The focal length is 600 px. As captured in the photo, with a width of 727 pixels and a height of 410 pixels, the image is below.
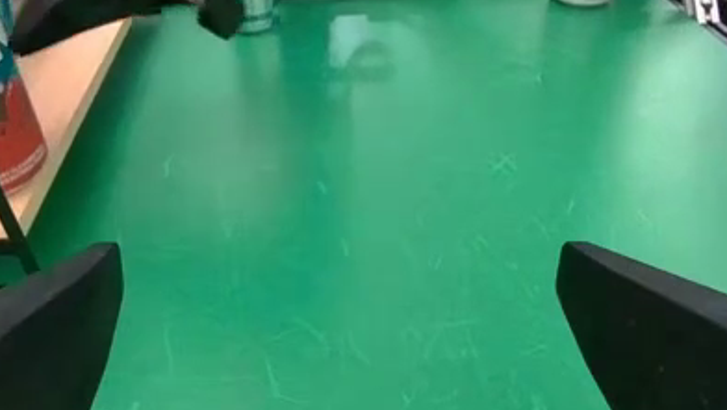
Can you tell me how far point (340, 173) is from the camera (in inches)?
16.21

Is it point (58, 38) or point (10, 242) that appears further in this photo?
point (58, 38)

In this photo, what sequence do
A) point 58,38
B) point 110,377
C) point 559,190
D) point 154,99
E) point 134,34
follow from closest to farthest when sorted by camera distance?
1. point 110,377
2. point 58,38
3. point 559,190
4. point 154,99
5. point 134,34

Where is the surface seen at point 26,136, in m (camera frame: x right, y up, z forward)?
(-0.180, 0.036, 0.299)

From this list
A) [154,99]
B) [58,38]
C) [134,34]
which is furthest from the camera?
[134,34]

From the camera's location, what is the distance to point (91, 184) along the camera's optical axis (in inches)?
15.57

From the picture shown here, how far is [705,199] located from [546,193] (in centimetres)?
9.6

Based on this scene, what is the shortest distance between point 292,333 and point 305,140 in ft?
0.58

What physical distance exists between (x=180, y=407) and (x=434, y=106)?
0.30m

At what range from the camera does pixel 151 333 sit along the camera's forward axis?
0.997 ft

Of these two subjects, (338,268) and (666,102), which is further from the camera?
(666,102)

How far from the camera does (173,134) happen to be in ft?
1.46

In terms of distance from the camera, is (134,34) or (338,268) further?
(134,34)

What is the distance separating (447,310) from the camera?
32.5cm

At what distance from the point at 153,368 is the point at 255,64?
32.4cm

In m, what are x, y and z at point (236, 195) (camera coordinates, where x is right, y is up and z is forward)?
(-0.085, 0.006, 0.391)

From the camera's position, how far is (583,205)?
1.296 feet

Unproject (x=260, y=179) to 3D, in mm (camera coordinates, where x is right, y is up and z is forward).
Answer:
(-71, 18, 406)

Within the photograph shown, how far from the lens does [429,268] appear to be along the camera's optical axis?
349 millimetres

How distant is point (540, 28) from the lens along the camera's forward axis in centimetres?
59.8

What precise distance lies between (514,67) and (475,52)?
39mm

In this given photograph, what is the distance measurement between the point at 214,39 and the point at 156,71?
0.249ft

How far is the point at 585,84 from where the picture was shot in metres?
0.51
